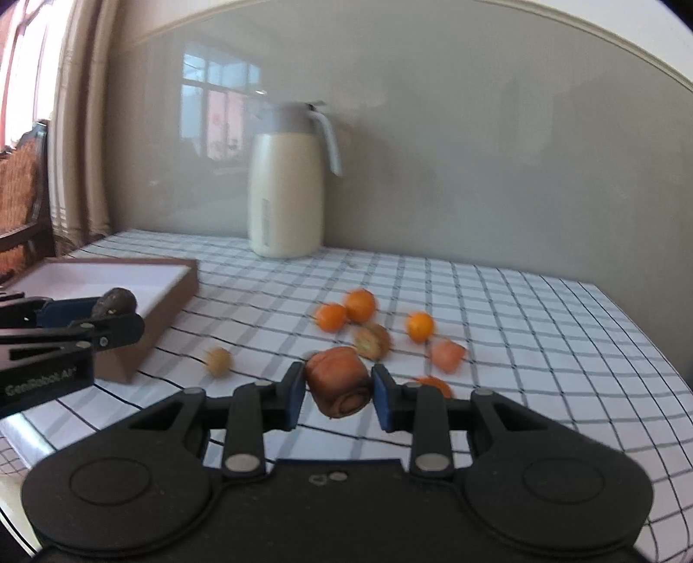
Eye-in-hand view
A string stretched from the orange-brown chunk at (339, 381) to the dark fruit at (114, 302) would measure 15.0 centimeters.
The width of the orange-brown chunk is 2.5 centimeters.
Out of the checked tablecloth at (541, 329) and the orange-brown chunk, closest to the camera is the orange-brown chunk.
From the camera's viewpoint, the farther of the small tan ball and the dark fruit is the small tan ball.
